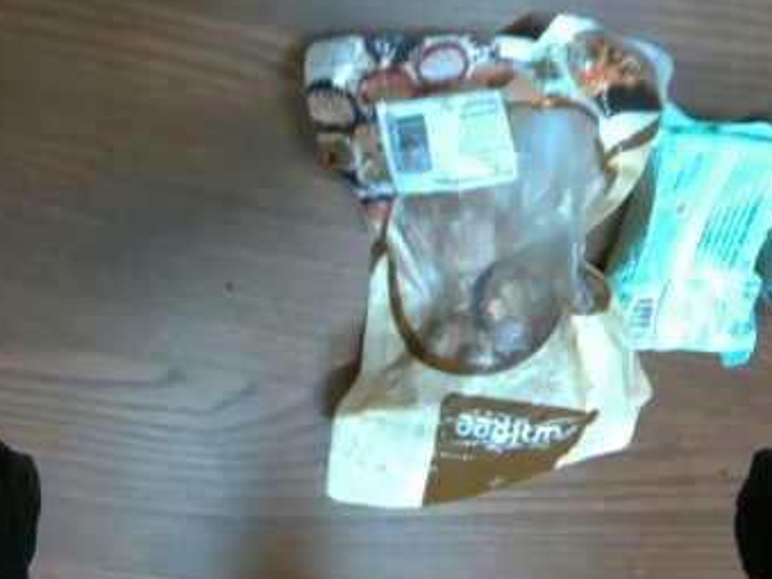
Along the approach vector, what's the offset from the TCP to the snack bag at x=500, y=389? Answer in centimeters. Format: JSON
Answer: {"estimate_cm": 18.3}
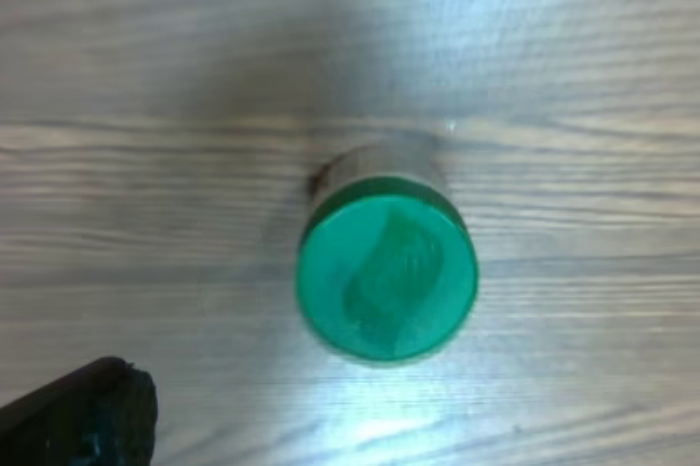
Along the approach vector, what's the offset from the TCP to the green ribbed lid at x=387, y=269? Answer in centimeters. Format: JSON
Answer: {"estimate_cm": 10.3}
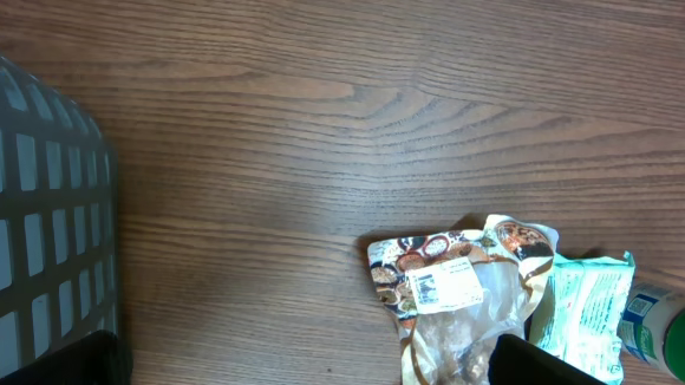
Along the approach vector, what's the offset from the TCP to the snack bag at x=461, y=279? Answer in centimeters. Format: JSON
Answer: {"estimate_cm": 16.7}
